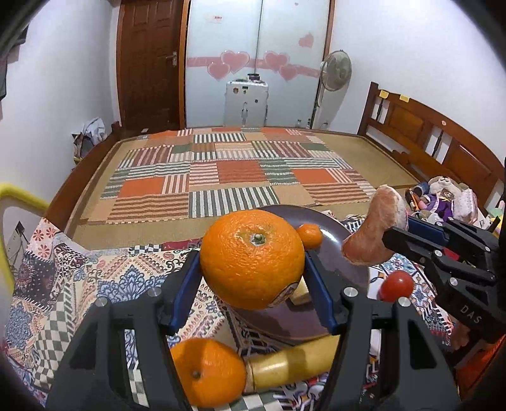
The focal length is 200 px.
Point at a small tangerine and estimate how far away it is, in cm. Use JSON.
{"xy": [310, 236], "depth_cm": 23.3}
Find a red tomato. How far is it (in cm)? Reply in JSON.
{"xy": [397, 286], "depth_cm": 17.1}
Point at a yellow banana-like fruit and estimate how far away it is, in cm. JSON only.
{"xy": [291, 364], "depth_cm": 11.7}
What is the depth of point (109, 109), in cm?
175.2
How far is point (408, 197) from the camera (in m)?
0.747
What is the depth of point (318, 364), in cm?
11.7
